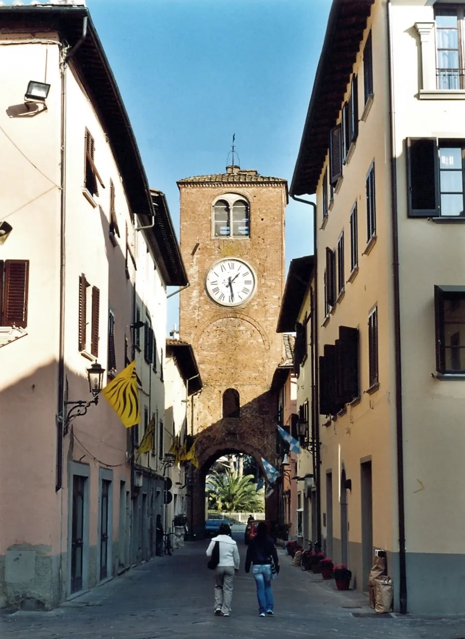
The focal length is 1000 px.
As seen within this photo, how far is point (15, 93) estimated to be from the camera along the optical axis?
1650 centimetres

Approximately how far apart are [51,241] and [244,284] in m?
37.9

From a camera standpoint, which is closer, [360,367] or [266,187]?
[360,367]

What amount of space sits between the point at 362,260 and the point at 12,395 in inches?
281

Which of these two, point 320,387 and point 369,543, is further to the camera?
point 320,387

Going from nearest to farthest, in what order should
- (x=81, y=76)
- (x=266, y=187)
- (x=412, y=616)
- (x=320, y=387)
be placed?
(x=412, y=616) < (x=81, y=76) < (x=320, y=387) < (x=266, y=187)

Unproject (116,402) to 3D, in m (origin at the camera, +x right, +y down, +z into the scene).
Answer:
(-2.05, 1.46, 17.67)

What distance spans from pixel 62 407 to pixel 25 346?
45.0 inches

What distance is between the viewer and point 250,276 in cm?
5375

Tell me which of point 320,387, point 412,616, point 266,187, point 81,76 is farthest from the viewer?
point 266,187

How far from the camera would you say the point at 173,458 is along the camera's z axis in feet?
123

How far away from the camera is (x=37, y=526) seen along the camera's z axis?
15.4m

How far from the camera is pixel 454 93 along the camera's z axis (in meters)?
16.1

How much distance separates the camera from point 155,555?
3434 centimetres

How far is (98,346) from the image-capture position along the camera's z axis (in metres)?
20.1

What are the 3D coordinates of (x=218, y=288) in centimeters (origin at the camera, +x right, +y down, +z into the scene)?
(-75, -169, 5388)

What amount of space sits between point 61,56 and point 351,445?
32.0 ft

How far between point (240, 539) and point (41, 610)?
41298 mm

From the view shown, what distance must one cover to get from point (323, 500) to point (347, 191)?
376 inches

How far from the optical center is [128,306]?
83.8 ft

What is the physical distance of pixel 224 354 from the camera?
53.3 metres

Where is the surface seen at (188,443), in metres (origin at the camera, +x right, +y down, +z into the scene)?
(-1.92, 5.41, 43.88)

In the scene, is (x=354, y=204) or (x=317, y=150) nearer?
(x=354, y=204)
